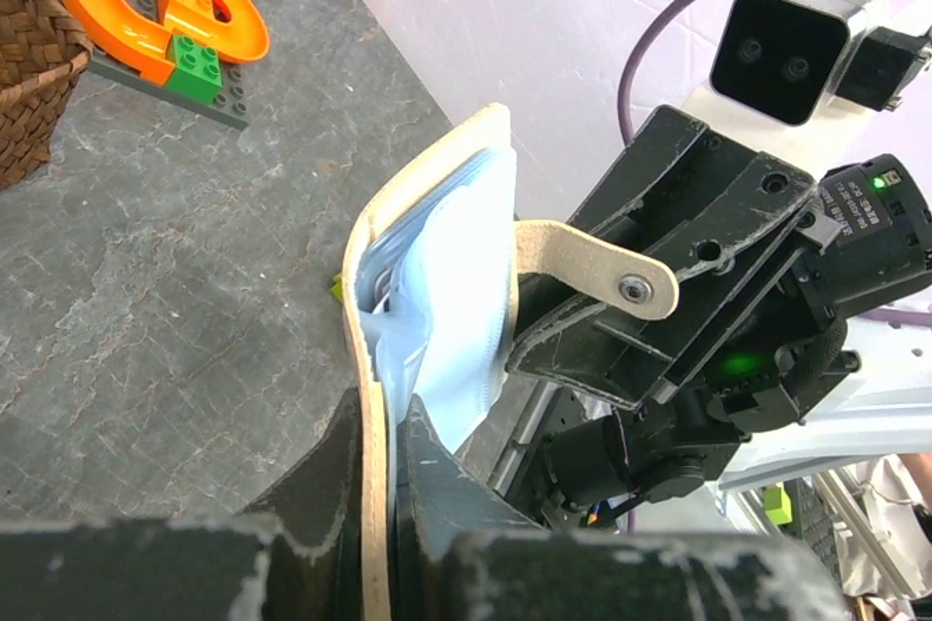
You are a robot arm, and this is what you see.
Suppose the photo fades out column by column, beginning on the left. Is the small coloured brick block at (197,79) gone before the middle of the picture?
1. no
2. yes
2
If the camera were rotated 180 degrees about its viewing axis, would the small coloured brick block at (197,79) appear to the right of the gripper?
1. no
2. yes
2
